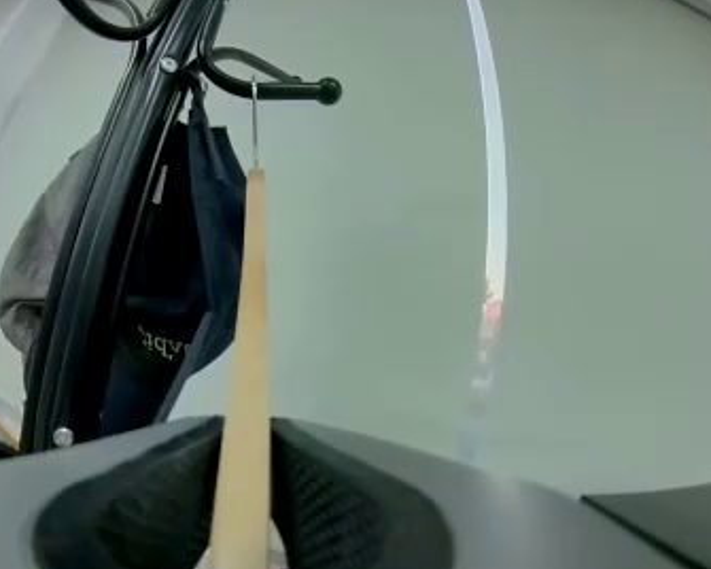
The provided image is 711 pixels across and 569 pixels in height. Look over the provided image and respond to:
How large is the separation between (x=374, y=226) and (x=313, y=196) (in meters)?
0.138

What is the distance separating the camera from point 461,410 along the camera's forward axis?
57.2cm

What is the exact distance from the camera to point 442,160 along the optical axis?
65.1 cm

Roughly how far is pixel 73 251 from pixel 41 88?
56.26 inches

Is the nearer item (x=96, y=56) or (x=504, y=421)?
(x=504, y=421)

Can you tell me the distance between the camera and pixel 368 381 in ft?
1.892

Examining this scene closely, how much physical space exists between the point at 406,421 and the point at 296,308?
282 mm

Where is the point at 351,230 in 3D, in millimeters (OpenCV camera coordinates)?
(-6, -104, 623)

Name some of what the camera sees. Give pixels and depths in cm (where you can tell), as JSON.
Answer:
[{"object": "stand", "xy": [109, 211], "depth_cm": 14.0}, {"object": "hanger", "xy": [245, 357]}]

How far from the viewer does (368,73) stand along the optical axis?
69.1cm

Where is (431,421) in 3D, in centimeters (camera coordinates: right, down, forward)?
(14.1, 23.8, 56.8)

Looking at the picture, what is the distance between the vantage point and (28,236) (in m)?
0.171

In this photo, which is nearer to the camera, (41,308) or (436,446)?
(41,308)

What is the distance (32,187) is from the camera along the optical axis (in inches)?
25.55

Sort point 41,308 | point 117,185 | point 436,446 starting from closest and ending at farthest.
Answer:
point 117,185, point 41,308, point 436,446

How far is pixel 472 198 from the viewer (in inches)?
25.06

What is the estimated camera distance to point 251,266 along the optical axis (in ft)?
0.428

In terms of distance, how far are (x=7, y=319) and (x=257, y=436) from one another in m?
0.240
